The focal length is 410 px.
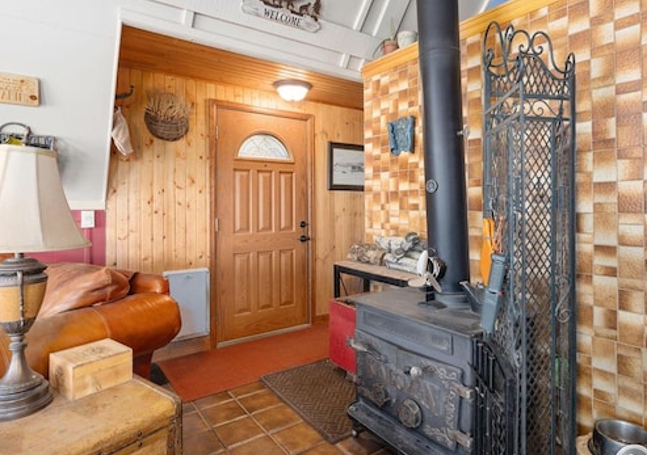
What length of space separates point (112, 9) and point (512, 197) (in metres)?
2.33

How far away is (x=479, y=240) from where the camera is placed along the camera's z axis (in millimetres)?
2161

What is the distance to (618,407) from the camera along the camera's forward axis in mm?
1584

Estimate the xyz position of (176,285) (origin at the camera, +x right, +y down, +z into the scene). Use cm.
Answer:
(-114, 45, 328)

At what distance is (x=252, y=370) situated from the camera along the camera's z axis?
302 cm

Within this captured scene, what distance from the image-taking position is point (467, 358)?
4.69 ft

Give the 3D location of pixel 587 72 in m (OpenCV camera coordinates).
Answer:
(1.14, -0.67, 1.67)

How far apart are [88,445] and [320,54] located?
266 centimetres

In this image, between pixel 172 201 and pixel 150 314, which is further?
pixel 172 201

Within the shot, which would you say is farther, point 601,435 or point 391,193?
point 391,193

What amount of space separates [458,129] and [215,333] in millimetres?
2636

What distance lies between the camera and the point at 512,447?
1.53 metres

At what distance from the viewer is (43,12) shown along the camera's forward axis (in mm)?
2260

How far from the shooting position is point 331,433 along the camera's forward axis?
6.93 feet

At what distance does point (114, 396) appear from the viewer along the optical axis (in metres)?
1.38

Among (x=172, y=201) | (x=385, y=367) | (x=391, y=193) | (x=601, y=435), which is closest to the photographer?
(x=601, y=435)

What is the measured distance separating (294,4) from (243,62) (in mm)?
526

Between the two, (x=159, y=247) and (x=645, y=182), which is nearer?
(x=645, y=182)

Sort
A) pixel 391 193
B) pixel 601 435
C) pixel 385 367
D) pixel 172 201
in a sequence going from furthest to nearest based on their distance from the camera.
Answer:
pixel 172 201 > pixel 391 193 > pixel 385 367 > pixel 601 435

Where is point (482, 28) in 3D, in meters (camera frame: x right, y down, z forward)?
(0.84, -1.06, 2.10)

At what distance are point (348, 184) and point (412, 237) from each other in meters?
1.81

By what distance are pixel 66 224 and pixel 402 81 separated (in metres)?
2.10

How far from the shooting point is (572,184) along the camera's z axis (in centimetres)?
161
